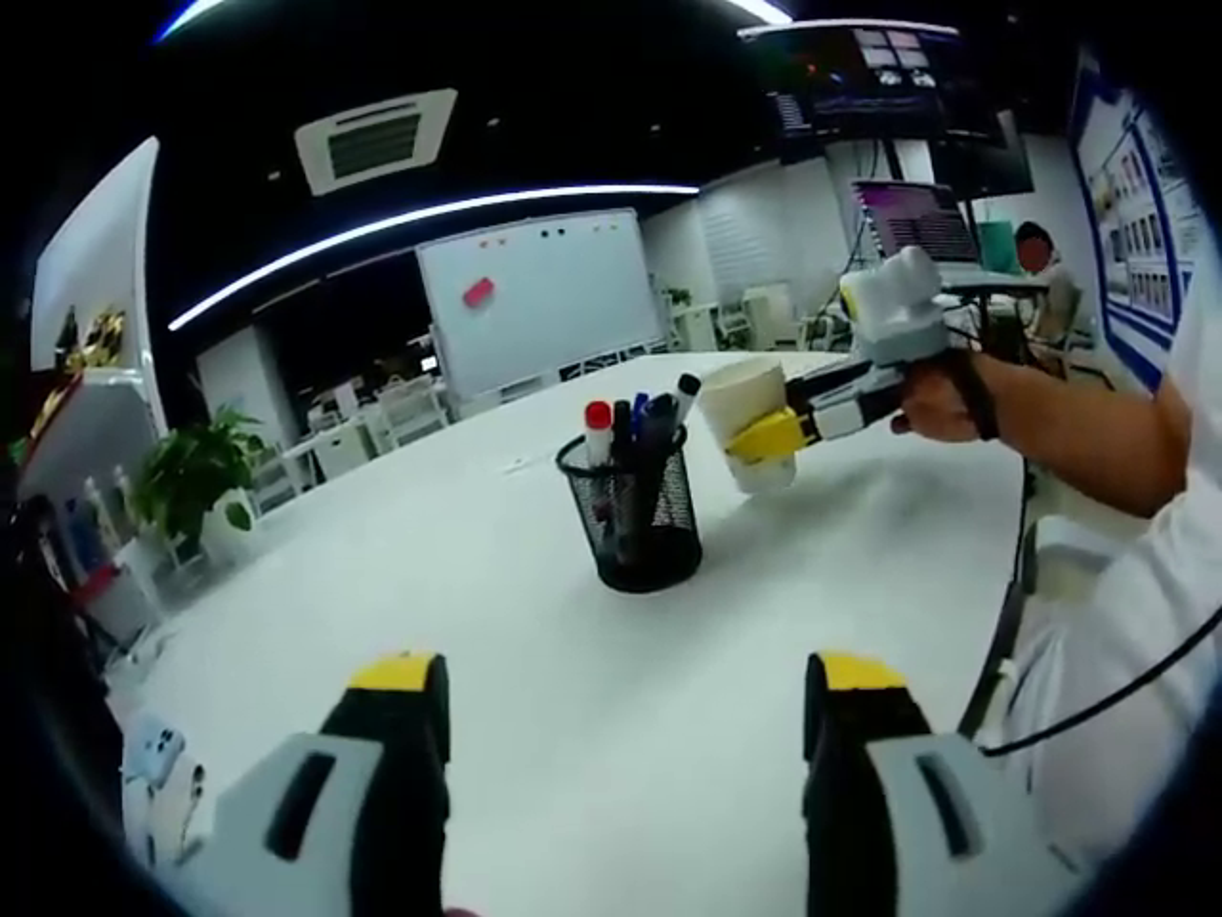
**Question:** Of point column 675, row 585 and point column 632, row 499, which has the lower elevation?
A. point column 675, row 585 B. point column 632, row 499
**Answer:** A.

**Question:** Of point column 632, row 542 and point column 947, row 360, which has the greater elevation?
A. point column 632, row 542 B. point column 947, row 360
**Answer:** B.

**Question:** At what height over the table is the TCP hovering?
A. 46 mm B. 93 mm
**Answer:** B.

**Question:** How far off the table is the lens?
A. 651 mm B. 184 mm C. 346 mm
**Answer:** B.

